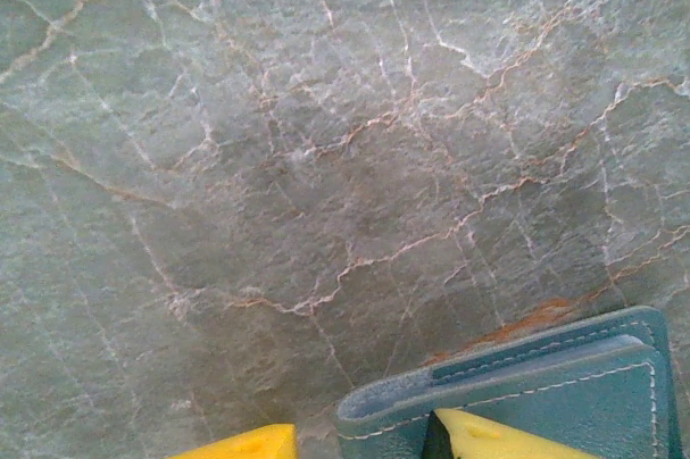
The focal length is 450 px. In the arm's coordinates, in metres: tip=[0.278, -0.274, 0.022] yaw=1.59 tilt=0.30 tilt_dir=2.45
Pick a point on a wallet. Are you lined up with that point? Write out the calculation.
Wallet: at (584, 385)
Going straight down, the gripper lands at: (363, 432)
Offset right in the image ≈ 0.046 m
Offset up in the image ≈ 0.009 m
Image right, in the arm's axes = (cos(yaw), sin(yaw)) = (cos(1.59), sin(1.59)) = (-0.019, 1.000)
Image up, in the arm's axes = (-sin(yaw), cos(yaw)) = (-1.000, -0.019)
Move = offset right × image right + offset up × image up = 0.046 × (-0.019, 1.000) + 0.009 × (-1.000, -0.019) = (-0.010, 0.046) m
Goal = tip + move = (0.278, -0.274) + (-0.010, 0.046) = (0.268, -0.228) m
Distance to move = √((-0.010)² + 0.046²) = 0.047 m
Lined up (within 0.02 m)? 0.047 ≥ 0.02, so no
